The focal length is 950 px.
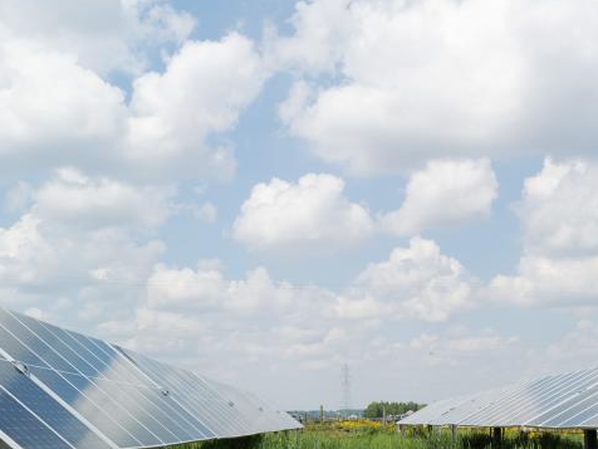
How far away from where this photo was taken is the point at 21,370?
31.9 ft

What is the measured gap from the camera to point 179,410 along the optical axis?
14636 millimetres

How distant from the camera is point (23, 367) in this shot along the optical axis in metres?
9.83

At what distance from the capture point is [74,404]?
9754 millimetres

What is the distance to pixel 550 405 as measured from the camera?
15.0 m

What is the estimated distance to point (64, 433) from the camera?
27.0 ft

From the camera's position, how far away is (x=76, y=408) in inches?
377

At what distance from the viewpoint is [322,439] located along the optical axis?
76.5ft

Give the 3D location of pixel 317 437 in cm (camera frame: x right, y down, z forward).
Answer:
(47, 525, 2383)

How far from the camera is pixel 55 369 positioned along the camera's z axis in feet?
36.2

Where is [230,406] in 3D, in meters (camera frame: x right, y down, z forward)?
(-1.58, 4.31, 23.10)

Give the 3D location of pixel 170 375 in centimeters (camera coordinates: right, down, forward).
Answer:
(-261, 310, 2023)
